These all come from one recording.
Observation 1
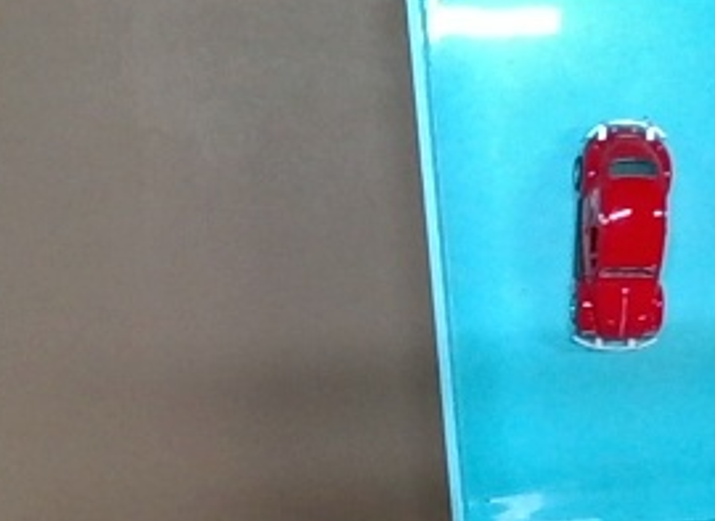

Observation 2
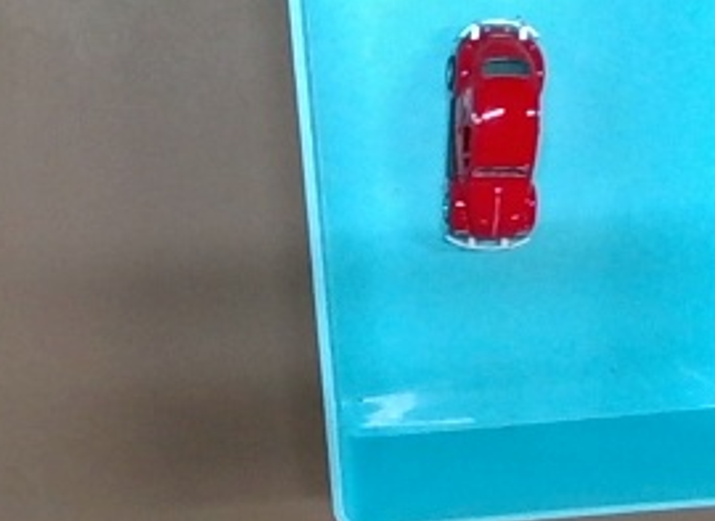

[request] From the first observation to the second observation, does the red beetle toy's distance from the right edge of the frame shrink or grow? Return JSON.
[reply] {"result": "grow"}
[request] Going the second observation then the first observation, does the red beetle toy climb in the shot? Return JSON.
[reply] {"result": "no"}
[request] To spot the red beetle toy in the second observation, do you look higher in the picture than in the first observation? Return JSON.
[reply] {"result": "yes"}
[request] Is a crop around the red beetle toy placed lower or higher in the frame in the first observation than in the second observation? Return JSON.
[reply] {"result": "lower"}
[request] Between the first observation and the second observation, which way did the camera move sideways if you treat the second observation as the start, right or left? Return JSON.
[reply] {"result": "left"}
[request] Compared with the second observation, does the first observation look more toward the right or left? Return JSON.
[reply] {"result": "left"}
